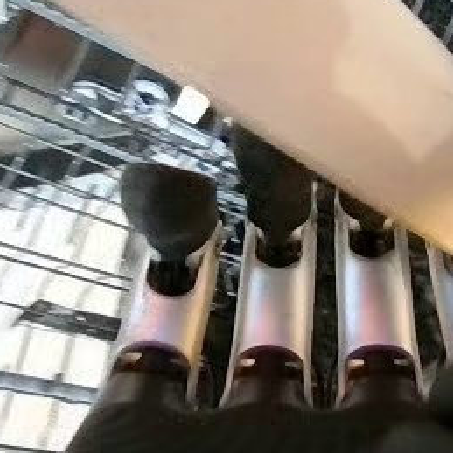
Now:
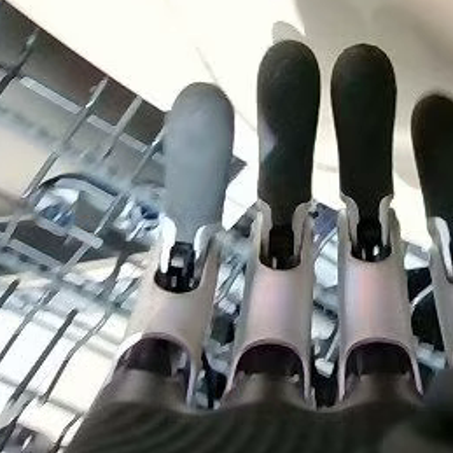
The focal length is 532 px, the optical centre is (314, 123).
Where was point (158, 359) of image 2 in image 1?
on the gripper
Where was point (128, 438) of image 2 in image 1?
on the gripper
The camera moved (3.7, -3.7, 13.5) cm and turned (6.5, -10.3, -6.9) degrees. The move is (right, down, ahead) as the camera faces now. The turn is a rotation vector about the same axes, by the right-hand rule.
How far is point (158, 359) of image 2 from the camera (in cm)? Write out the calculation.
Match in image 1: it moves with the camera, so can't triangulate
Depth by eye ≈ 8.7 cm
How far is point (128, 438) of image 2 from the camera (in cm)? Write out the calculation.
Match in image 1: it moves with the camera, so can't triangulate
Depth by eye ≈ 6.7 cm
